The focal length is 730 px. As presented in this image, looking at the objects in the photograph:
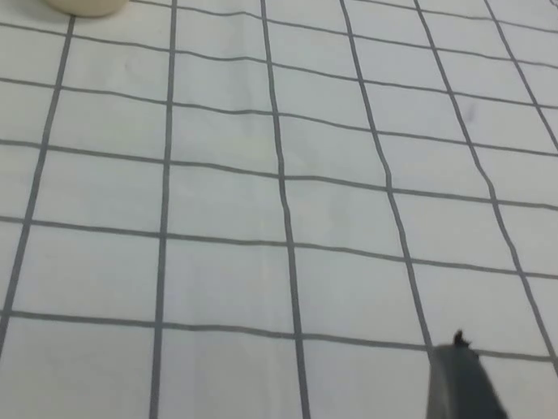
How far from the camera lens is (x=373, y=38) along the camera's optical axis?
401 mm

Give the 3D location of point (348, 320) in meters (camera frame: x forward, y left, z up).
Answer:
(0.261, -0.025, -0.039)

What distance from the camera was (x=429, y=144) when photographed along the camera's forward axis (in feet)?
1.134

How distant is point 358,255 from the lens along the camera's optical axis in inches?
11.24

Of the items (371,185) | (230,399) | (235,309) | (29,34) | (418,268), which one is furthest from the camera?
(29,34)

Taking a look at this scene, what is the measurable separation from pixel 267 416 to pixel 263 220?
85 millimetres

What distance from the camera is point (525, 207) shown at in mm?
329

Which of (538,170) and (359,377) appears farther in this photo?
(538,170)

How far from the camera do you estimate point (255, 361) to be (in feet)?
0.791

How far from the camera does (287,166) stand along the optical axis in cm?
31.3

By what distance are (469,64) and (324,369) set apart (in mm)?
224

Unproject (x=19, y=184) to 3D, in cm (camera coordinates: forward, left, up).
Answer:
(27.2, 9.7, 0.9)

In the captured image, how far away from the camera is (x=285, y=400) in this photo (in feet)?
0.765

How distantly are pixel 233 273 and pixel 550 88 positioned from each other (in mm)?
231

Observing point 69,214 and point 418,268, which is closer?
point 69,214

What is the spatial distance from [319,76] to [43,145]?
142mm

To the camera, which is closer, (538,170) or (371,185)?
(371,185)

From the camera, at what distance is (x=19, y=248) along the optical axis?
0.251 metres

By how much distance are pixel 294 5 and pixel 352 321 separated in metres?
0.212

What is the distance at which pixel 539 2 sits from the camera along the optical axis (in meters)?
0.475

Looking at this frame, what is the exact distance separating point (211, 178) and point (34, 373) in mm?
109

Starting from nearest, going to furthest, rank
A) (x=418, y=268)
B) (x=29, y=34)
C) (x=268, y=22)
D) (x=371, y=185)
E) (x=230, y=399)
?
1. (x=230, y=399)
2. (x=418, y=268)
3. (x=371, y=185)
4. (x=29, y=34)
5. (x=268, y=22)

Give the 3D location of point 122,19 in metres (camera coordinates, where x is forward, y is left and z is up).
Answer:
(0.362, 0.077, 0.093)
